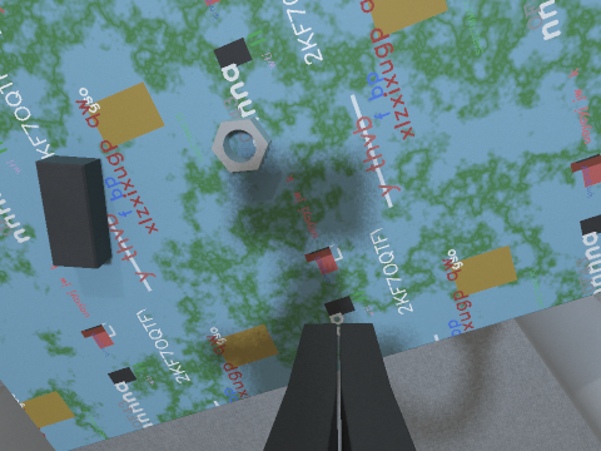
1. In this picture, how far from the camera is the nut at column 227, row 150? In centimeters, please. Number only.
23.0
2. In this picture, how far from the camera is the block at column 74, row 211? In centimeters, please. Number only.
23.8
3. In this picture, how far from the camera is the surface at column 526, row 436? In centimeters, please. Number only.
118.7
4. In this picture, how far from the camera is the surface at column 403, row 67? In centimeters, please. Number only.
21.6
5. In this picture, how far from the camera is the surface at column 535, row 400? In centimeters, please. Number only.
114.2
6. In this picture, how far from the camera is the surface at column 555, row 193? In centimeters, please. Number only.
23.1
